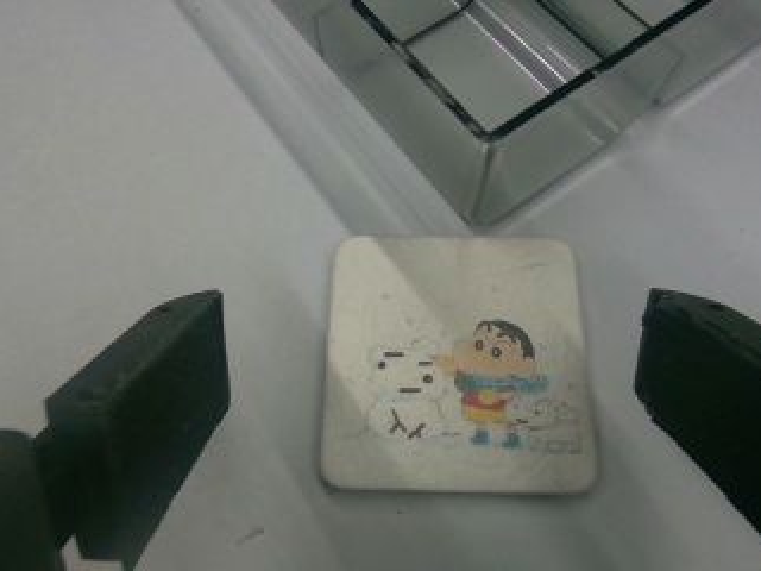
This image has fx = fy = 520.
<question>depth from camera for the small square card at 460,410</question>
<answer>114mm or so.</answer>
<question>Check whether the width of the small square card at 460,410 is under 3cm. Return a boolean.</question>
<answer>False</answer>
